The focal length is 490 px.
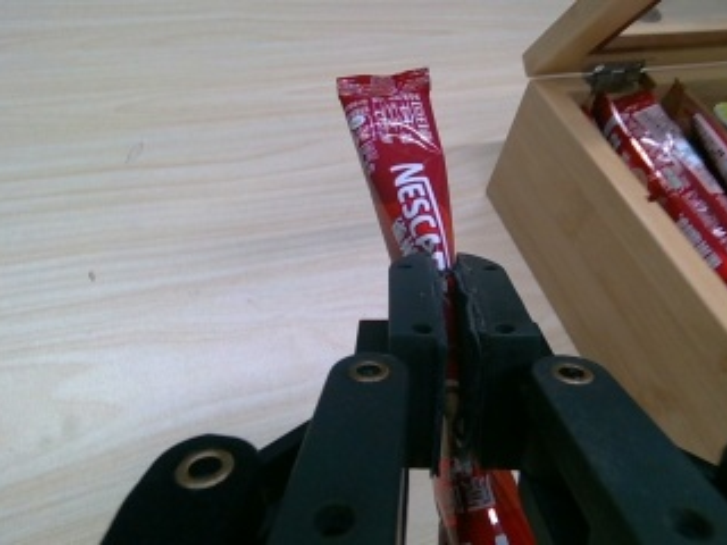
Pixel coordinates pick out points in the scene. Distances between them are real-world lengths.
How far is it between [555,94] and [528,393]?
0.184 metres

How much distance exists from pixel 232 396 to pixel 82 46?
0.264 m

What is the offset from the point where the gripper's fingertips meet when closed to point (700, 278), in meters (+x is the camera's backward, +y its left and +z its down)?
(-0.046, -0.096, -0.006)

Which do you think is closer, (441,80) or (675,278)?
(675,278)

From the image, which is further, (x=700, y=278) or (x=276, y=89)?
(x=276, y=89)

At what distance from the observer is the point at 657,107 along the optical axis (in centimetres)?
21.8

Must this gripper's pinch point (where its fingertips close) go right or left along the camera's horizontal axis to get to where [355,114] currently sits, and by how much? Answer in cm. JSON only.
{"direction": "left", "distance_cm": 2.0}

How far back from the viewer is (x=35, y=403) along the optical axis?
194 millimetres

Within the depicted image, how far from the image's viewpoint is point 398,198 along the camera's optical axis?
4.40 inches

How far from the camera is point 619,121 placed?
212mm

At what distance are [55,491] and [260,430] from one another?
0.069 m

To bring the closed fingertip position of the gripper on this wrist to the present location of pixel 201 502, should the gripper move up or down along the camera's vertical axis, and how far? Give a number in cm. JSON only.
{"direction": "down", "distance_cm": 1.7}

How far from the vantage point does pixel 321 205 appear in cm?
26.3

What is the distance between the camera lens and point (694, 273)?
159 mm

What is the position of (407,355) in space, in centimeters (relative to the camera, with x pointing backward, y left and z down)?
(-7.6, -0.7, 1.3)

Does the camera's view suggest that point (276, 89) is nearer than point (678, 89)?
No

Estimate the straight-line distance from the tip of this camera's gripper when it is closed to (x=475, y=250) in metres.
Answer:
0.148

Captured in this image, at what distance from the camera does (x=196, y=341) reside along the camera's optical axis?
0.213 metres

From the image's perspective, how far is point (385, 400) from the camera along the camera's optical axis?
0.210 feet

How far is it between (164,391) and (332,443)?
0.162 m

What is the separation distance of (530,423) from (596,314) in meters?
0.155

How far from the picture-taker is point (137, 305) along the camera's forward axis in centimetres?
22.1

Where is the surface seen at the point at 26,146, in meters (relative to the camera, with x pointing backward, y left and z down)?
(-0.271, 0.176, -0.066)

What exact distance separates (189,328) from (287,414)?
5.8 cm

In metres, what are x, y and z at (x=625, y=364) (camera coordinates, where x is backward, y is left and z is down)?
(-0.194, -0.108, 0.038)

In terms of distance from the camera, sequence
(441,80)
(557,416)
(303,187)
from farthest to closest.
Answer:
(441,80) > (303,187) > (557,416)

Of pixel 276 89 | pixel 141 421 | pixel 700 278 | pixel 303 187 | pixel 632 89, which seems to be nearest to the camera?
pixel 700 278
